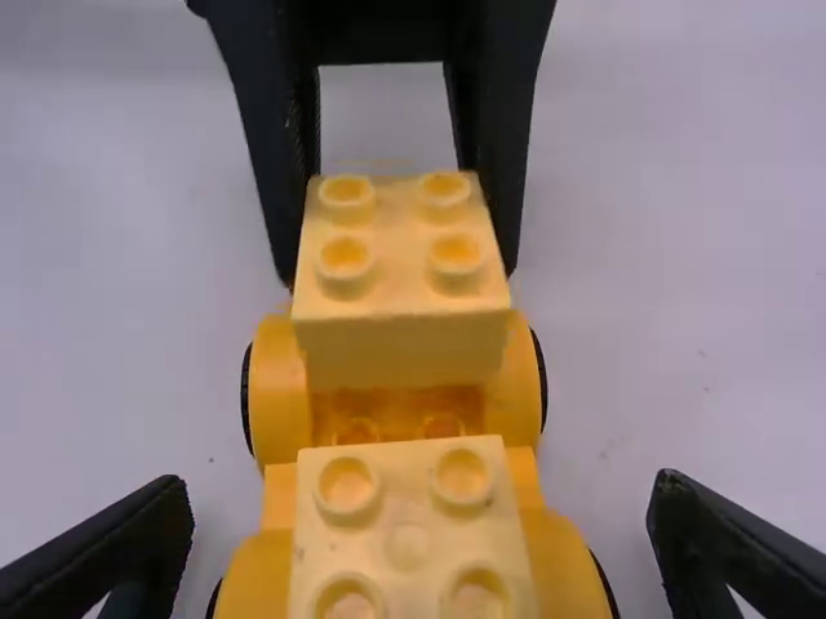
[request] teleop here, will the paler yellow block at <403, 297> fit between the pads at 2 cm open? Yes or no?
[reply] no
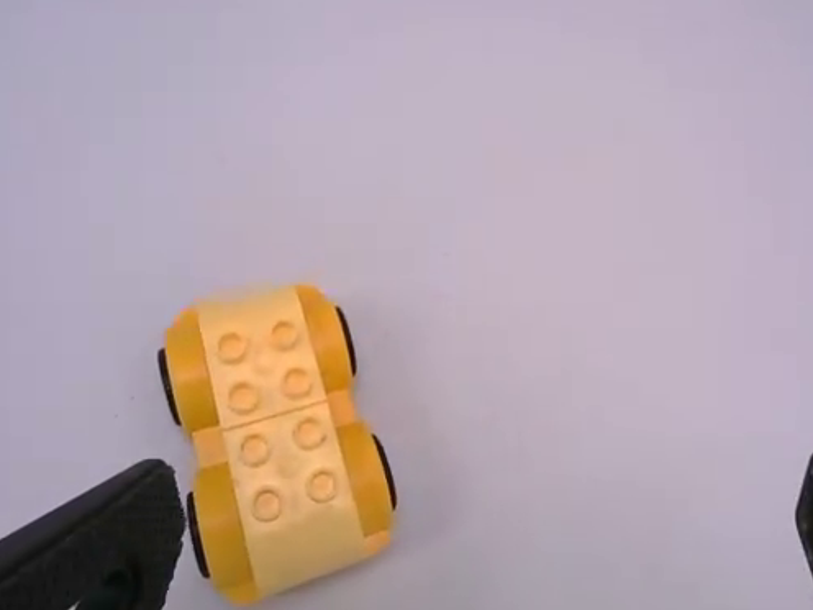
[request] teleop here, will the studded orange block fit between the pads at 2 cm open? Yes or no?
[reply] no
